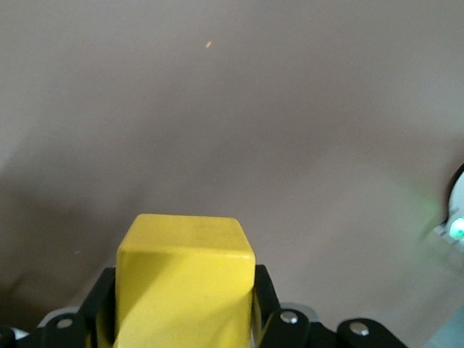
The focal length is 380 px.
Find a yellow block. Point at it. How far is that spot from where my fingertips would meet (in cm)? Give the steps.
Where the fingertips would meet: pixel (185, 282), depth ≈ 16.4 cm
Yellow block: pixel (184, 266), depth ≈ 13.4 cm
Ahead = object depth − fingertip depth = 13.4 − 16.4 = -3.0 cm
Right of the fingertips ≈ 0.2 cm
Down from the fingertips ≈ -1.7 cm
Distance = √(ahead² + right² + down²) = √((-3.0)² + 0.2² + (-1.7)²) = 3.5 cm
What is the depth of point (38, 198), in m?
0.44
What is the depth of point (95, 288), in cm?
13.8
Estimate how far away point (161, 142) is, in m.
0.46
